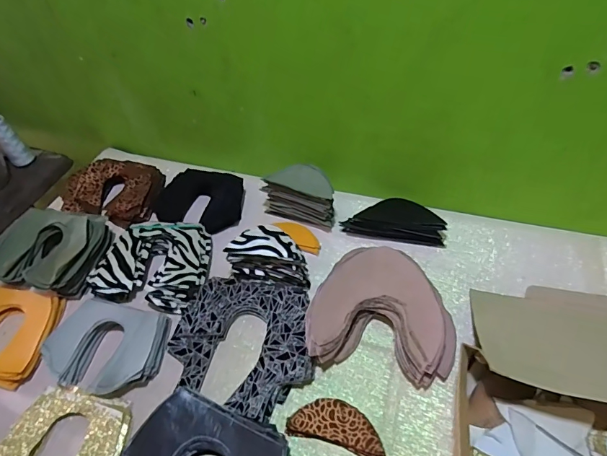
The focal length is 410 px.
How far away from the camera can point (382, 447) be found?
46.5 centimetres

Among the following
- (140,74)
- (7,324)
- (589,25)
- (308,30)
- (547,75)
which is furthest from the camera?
(140,74)

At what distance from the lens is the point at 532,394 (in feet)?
1.573

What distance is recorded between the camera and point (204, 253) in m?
0.647

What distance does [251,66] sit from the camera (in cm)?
62.7

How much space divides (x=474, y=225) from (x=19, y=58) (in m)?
0.892

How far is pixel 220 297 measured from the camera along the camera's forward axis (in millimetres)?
595

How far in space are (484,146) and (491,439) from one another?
38.8 centimetres

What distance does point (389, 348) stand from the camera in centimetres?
55.9

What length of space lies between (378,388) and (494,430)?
13.9cm

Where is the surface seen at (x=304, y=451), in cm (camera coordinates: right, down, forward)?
(0.1, 26.6, 48.3)

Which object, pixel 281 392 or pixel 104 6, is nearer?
pixel 281 392

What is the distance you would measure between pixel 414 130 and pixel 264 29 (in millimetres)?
264

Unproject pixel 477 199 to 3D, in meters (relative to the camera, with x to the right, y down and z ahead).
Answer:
(0.287, -0.047, 0.668)

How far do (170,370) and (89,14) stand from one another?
0.574 metres

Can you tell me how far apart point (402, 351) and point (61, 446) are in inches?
17.40

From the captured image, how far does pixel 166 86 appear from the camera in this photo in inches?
27.74

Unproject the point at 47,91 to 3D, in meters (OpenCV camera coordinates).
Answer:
(-0.509, -0.272, 0.808)

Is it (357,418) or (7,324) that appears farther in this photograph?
(7,324)

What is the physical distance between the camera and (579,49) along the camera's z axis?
46.7 cm

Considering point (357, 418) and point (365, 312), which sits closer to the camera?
point (357, 418)

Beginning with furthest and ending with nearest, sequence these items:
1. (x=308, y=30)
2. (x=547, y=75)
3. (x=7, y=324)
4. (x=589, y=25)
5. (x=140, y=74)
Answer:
(x=140, y=74), (x=7, y=324), (x=308, y=30), (x=547, y=75), (x=589, y=25)

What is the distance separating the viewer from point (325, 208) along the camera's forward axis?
0.657 m
